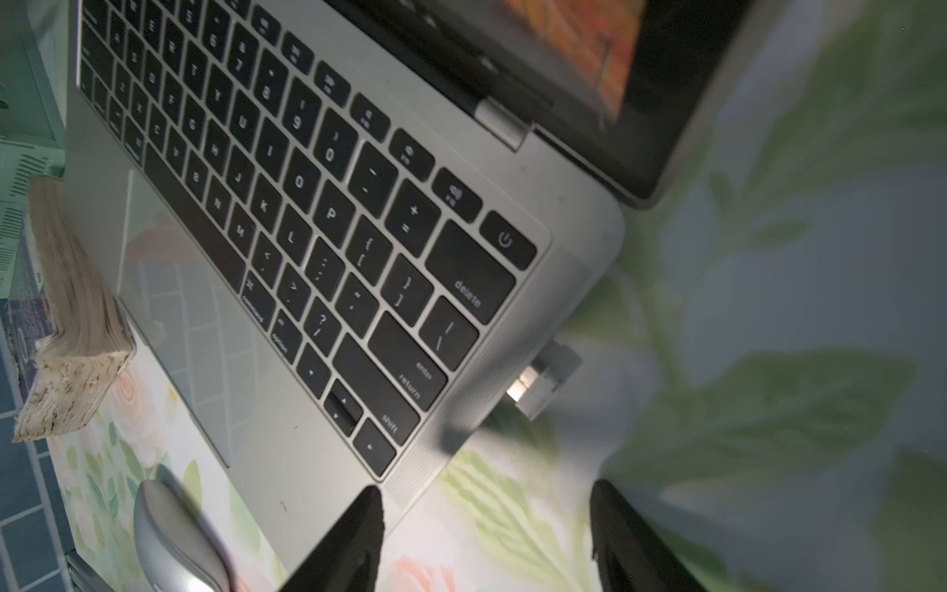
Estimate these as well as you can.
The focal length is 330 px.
Along the camera's viewing axis, the silver-grey laptop is 11.3cm out.
The approach-axis offset between the TCP and the wireless mouse is 5.8cm.
Relative to the gripper, the silver-grey laptop is on the left.
The lateral shift required before the jaws line up with the wireless mouse is 19.3cm to the left.
